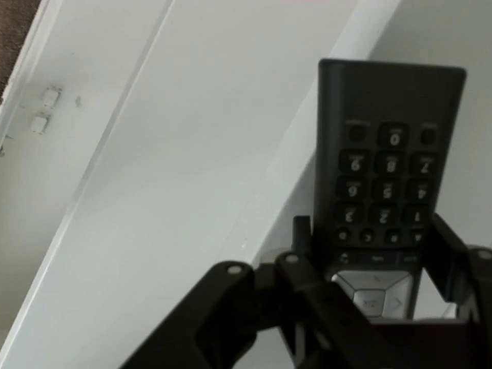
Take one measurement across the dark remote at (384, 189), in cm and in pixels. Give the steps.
True size ≈ 4.4 cm
Edges: (315, 185), (437, 193)
Apparent size = √((437 - 315)² + (193 - 185)²) = 122 px
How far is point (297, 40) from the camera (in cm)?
45.4
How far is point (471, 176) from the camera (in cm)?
28.1
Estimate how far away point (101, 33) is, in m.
0.71
